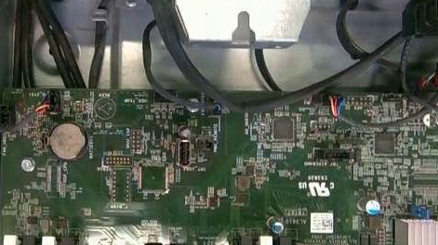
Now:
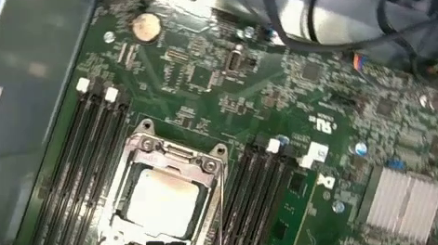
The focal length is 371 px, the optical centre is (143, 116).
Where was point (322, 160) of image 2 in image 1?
[330, 230]
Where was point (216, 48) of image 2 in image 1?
[160, 138]
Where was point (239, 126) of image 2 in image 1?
[218, 223]
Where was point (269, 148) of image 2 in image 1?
out of view
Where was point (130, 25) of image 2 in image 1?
[47, 145]
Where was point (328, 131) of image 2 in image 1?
[326, 193]
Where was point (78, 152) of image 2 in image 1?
out of view
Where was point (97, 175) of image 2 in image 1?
out of view
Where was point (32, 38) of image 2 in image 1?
out of view
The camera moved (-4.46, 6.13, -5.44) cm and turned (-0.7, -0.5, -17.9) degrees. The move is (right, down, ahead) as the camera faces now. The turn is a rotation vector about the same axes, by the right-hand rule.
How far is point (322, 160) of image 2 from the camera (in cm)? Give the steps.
In image 1: (330, 230)
Lens distortion: small
Corrected for the turn = (330, 230) rotated by (0.7, 0.5, 17.9) degrees = (290, 278)
Shift in y = 278 - 160 = 118 px
Pixels from centre = 278 - 116 = 162 px
Depth = (focal length · move down - pixels from centre · move ahead) / shift = (371 · 6.13 - 162 · (-5.44)) / 118 = (2274.23 - (-881.28)) / 118 = 3155.51 / 118 = 26.7 cm
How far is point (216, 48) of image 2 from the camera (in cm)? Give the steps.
In image 1: (160, 138)
Lens distortion: small
Corrected for the turn = (160, 138) rotated by (0.7, 0.5, 17.9) degrees = (156, 138)
Shift in y = 138 - 48 = 90 px
Pixels from centre = 138 - 116 = 22 px
Depth = (focal length · move down - pixels from centre · move ahead) / shift = (371 · 6.13 - 22 · (-5.44)) / 90 = (2274.23 - (-119.68)) / 90 = 2393.91 / 90 = 26.6 cm
